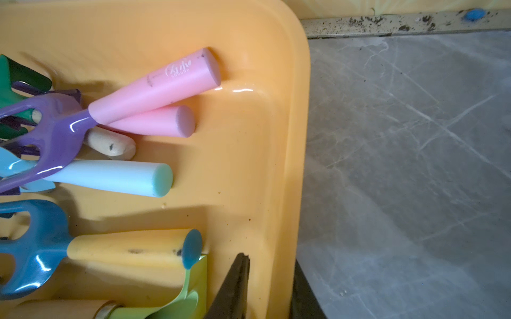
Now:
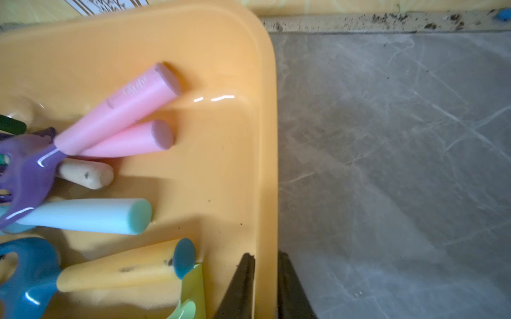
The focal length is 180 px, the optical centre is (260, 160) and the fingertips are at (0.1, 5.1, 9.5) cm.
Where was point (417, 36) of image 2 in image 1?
[391, 39]
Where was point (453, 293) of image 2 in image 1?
[431, 285]
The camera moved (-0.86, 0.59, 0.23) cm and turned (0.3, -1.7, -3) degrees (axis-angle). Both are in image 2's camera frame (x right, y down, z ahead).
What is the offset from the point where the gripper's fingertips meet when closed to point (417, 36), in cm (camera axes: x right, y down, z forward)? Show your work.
Same point in image 1: (391, 39)
Lens distortion: small
Corrected for the turn = (391, 39) rotated by (-0.3, 1.7, 3) degrees = (405, 45)
Parallax in x = 405 - 417 = -12 px
Pixels from centre = 405 - 260 = 145 px
Depth = (focal length * move right - pixels from centre * move ahead) / parallax = (180 * (-0.86) - 145 * 0.23) / (-12) = (-154.8 - 33.35) / (-12) = -188.15 / (-12) = 15.7 cm
Right of the camera ≈ 13.8 cm
Down from the camera ≈ -10.2 cm
From the fingertips = (right, down, depth) - fingertips = (13.8, -10.2, 15.7) - (0.1, 5.1, 9.5) = (13.7, -15.3, 6.2) cm
Between the fingers? no
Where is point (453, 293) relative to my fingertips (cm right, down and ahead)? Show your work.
Same point in image 1: (431, 285)
Lens distortion: small
Corrected for the turn = (431, 285) rotated by (-0.3, 1.7, 3) degrees = (435, 299)
Parallax in x = 435 - 453 = -18 px
Pixels from centre = 435 - 260 = 175 px
Depth = (focal length * move right - pixels from centre * move ahead) / parallax = (180 * (-0.86) - 175 * 0.23) / (-18) = (-154.8 - 40.25) / (-18) = -195.05 / (-18) = 10.8 cm
Right of the camera ≈ 11.6 cm
Down from the camera ≈ 7.5 cm
From the fingertips = (right, down, depth) - fingertips = (11.6, 7.5, 10.8) - (0.1, 5.1, 9.5) = (11.5, 2.4, 1.3) cm
Between the fingers? no
